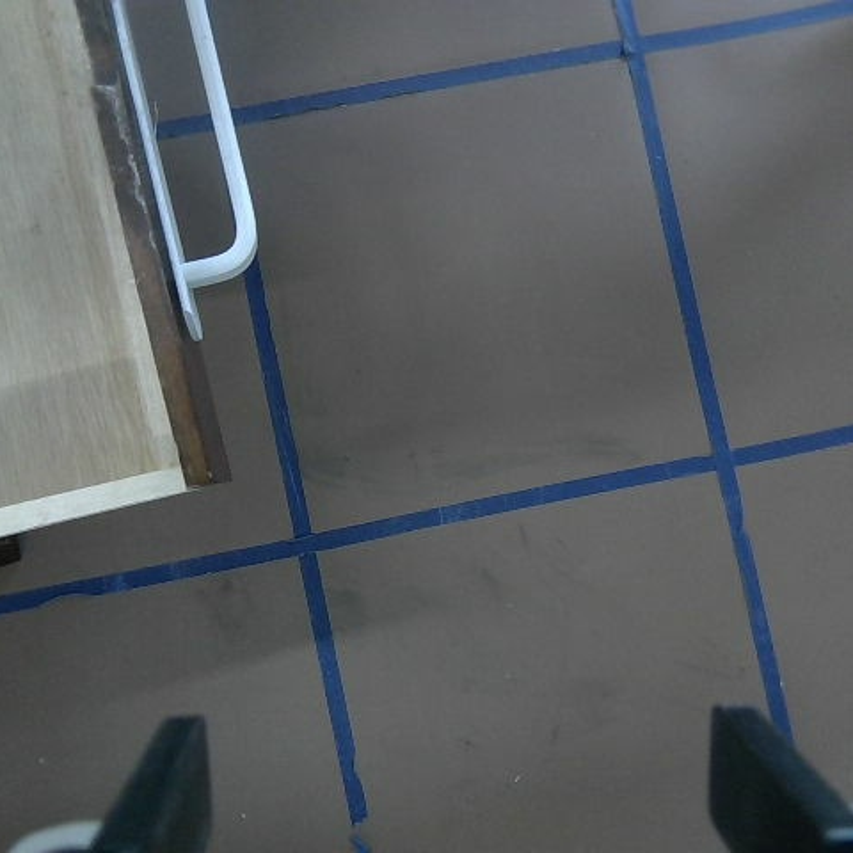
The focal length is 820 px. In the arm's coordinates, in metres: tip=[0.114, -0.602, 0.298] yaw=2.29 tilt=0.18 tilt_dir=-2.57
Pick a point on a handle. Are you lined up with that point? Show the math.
Handle: pixel (198, 274)
Spot straight below the gripper: (403, 579)
Offset right in the image ≈ -0.082 m
Offset up in the image ≈ 0.130 m
Image right, in the arm's axes = (cos(yaw), sin(yaw)) = (cos(2.29), sin(2.29)) = (-0.659, 0.752)
Image up, in the arm's axes = (-sin(yaw), cos(yaw)) = (-0.752, -0.659)
Move = offset right · image right + offset up · image up = -0.082 · (-0.659, 0.752) + 0.130 · (-0.752, -0.659) = (-0.044, -0.147) m
Goal = tip + move = (0.114, -0.602) + (-0.044, -0.147) = (0.070, -0.749) m
Length of the move = √((-0.044)² + (-0.147)²) = 0.153 m
Lined up (within 0.02 m)? 0.153 ≥ 0.02, so no
